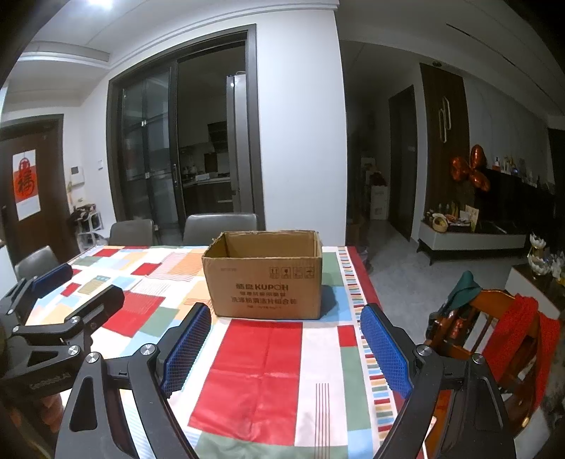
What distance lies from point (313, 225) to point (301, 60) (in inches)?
48.48

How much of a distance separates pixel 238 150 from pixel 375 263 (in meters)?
1.714

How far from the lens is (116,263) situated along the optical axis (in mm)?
730

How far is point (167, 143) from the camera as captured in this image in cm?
151.2

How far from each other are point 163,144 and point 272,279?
5.808ft

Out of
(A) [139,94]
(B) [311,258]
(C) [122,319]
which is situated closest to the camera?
(B) [311,258]

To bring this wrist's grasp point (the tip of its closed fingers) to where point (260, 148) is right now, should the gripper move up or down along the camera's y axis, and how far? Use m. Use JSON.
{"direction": "up", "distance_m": 0.689}

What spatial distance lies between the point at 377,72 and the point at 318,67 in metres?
1.974

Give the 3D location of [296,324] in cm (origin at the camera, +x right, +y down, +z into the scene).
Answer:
(2.3, 16.9, 43.4)

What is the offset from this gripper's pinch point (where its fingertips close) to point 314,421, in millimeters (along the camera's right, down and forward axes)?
(40, 216, 100)

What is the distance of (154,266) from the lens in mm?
699

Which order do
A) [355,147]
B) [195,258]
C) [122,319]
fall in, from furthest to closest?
[355,147] → [195,258] → [122,319]

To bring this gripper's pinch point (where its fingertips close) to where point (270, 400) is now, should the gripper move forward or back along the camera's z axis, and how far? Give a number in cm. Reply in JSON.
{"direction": "forward", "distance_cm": 14.0}

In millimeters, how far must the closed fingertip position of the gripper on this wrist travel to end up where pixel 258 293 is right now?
302

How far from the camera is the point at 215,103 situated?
3.074 meters

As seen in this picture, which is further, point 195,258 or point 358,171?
point 358,171

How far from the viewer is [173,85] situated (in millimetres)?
1292

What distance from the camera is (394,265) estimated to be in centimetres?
206.5

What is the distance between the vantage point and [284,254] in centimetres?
54.0

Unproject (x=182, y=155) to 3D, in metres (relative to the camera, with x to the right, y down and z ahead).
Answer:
(-1.964, -1.664, 3.560)

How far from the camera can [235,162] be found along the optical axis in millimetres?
1696

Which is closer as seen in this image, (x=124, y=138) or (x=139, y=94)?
(x=139, y=94)

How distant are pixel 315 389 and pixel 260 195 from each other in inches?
54.77

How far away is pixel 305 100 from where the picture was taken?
1.236m

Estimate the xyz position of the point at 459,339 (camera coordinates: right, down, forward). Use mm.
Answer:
(459, 254, 397)

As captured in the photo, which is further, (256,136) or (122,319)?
(256,136)

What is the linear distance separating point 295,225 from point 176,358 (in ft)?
5.043
